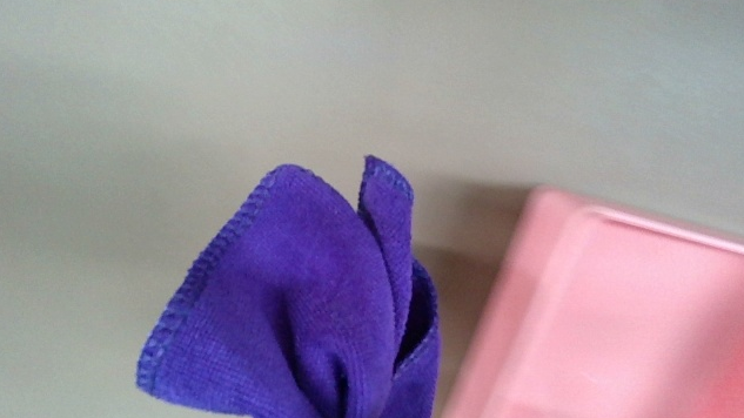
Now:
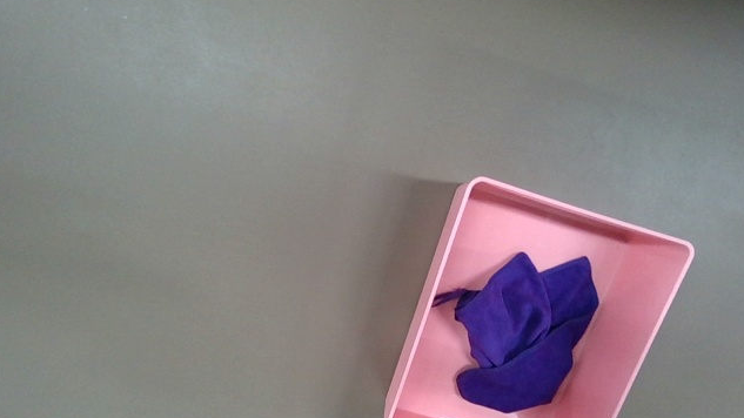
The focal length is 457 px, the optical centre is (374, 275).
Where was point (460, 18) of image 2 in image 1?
out of view
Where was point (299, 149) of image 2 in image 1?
[289, 145]
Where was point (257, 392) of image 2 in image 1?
out of view
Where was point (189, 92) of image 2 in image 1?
[108, 61]
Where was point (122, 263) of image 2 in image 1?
[59, 312]
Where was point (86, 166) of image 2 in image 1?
out of view
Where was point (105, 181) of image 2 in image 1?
[9, 203]
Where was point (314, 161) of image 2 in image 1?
[314, 162]
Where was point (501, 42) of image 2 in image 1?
out of view
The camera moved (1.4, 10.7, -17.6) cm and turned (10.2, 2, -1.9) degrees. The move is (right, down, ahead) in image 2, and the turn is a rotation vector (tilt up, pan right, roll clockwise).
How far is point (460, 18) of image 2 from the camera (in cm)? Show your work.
Same point in image 1: out of view, so can't triangulate
Depth by eye ~ 49.1 cm
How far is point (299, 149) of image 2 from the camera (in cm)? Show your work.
Same point in image 1: (289, 145)
Lens distortion: small
Corrected for the turn = (289, 145) rotated by (-10.2, -2, 1.9) degrees = (278, 226)
Disparity in y = 226 - 149 = 77 px
Pixels from centre = 226 - 275 = -49 px
Depth = (focal length * move down - pixels from centre * move ahead) / disparity = (457 * 10.7 - (-49) * (-17.6)) / 77 = (4889.9 - 862.4) / 77 = 4027.5 / 77 = 52.3 cm
